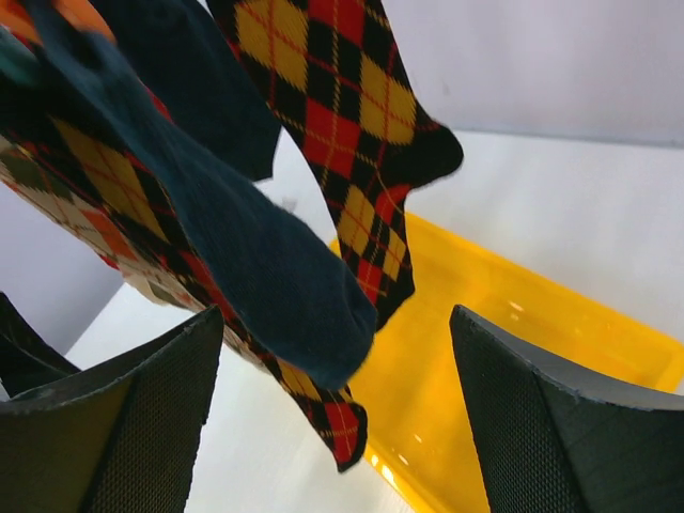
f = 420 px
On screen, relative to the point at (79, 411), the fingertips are higher.
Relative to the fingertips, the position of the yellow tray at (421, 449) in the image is lower.
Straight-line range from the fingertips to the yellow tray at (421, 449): 12.9 inches.
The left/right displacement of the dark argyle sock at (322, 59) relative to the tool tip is 0.2 inches left.
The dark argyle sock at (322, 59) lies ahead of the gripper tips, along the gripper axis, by 4.8 inches.
